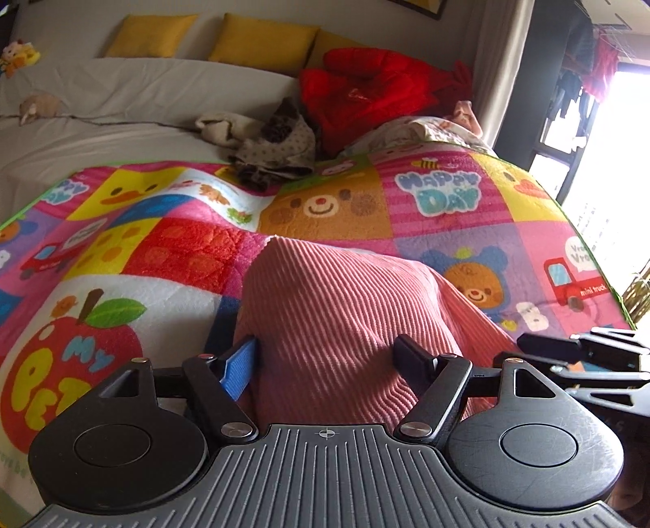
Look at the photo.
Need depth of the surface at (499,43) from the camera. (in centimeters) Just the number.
63.3
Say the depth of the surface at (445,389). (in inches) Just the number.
3.1
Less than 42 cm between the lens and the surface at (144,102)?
nope
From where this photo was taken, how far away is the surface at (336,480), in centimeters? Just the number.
4.6
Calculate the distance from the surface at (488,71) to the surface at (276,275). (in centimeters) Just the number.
98.1
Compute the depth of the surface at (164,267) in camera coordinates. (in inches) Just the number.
8.8
